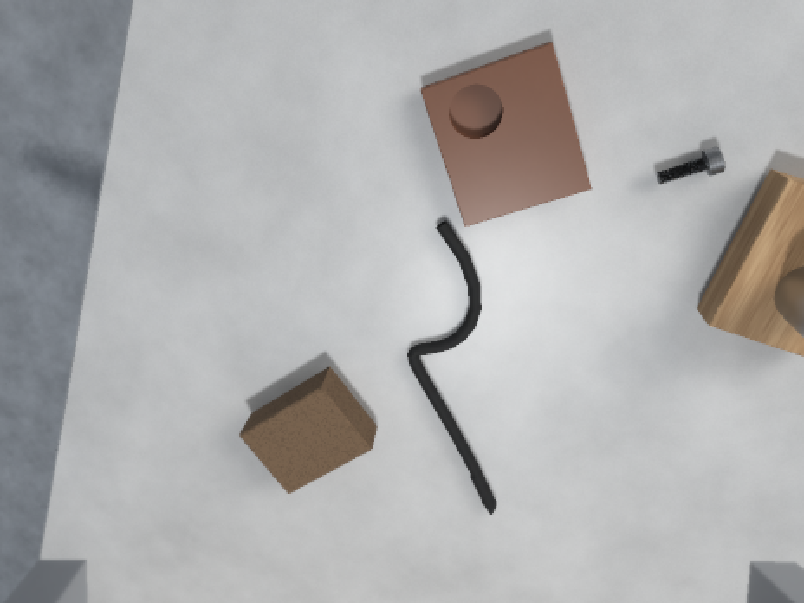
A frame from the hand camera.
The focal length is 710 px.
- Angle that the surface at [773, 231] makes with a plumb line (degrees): 89
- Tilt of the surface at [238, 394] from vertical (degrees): 90
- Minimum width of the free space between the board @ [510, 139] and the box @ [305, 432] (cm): 10.5
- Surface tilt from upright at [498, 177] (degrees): 90
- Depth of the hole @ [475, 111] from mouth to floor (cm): 0.7
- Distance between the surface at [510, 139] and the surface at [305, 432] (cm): 17.6
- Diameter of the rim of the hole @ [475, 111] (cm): 2.3
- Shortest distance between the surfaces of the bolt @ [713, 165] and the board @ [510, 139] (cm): 2.8
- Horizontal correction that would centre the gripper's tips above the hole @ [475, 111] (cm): 2.4
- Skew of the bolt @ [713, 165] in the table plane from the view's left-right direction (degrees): 20
